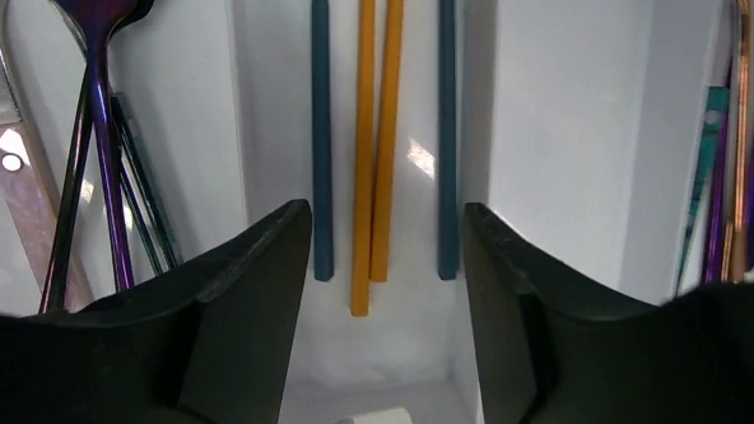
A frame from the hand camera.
Is the slim blue chopstick near column 321, row 33 on the gripper's line, within 0.7 inches? nope
Along the tool's pointing axis, how far past the tip is the slim blue chopstick near column 321, row 33? A rough figure will do. 2 inches
